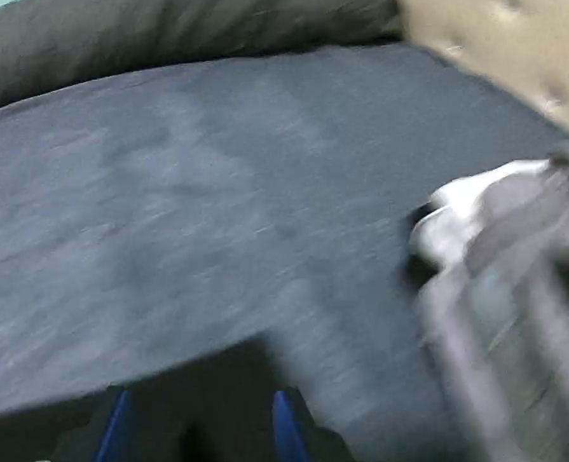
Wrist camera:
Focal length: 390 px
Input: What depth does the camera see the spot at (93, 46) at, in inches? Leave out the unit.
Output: 17.9
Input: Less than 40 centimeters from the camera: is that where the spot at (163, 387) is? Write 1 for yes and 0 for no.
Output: 1
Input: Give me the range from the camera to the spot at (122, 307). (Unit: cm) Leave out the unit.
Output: 21.8
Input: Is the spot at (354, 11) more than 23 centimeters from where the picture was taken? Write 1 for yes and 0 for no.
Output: 1
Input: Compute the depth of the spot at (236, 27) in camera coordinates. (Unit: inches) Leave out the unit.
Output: 20.1
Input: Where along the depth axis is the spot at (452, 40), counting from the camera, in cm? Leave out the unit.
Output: 51.5
